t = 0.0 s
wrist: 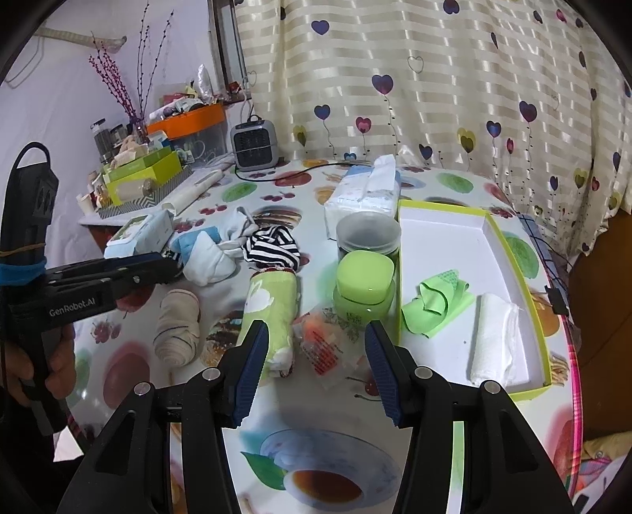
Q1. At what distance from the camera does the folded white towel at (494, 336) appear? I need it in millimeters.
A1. 170

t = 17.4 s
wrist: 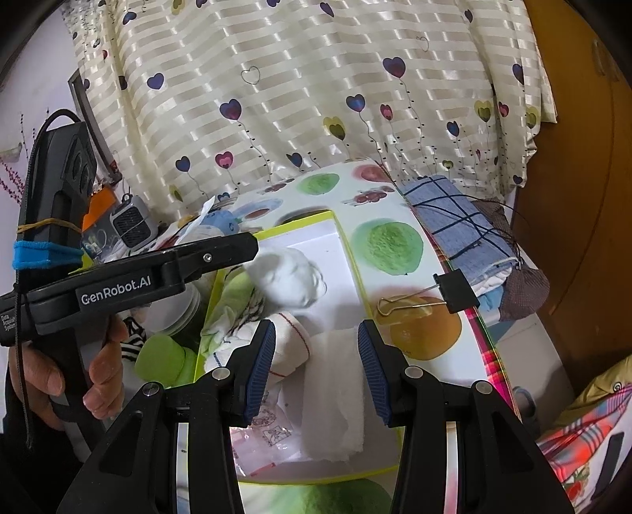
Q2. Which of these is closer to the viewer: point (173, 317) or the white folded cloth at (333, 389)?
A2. white folded cloth at (333, 389)

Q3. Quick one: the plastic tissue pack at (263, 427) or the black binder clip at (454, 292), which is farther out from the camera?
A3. black binder clip

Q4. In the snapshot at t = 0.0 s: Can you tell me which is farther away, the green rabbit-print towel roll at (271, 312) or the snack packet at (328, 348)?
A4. green rabbit-print towel roll

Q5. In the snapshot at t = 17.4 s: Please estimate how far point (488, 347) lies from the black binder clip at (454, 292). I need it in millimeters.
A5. 66

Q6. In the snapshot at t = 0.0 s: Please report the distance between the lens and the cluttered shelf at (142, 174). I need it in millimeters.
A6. 556

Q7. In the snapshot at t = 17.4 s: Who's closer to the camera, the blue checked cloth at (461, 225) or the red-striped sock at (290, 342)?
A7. red-striped sock

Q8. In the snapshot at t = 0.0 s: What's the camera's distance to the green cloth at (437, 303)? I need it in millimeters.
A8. 203

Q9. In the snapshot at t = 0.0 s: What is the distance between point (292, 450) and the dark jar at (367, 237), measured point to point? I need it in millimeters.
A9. 207

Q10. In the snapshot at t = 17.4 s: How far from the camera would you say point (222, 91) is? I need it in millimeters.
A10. 494

